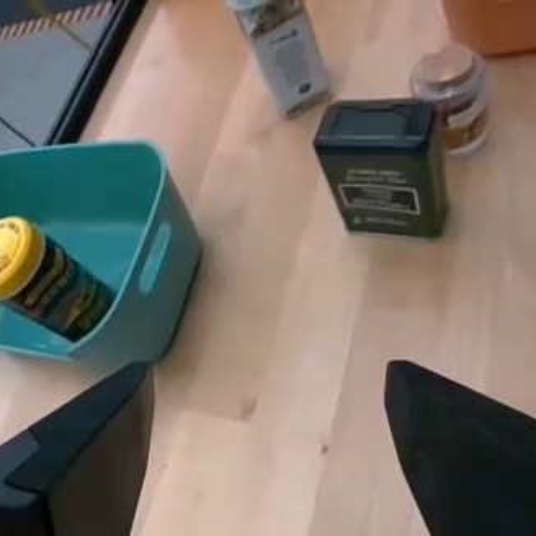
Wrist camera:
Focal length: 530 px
(1) In a Ken Burns effect going from the yellow-topped jar @ (26,276) to the small cork-topped jar @ (448,75), does the view drift left or right?
Solution: right
(2) Which way should the wrist camera pan, left or right, to bring the small cork-topped jar @ (448,75) to the middle of the image?
Solution: right
(3) Reading the picture as a north-up map, is the small cork-topped jar @ (448,75) further north than the yellow-topped jar @ (26,276)?
Solution: yes
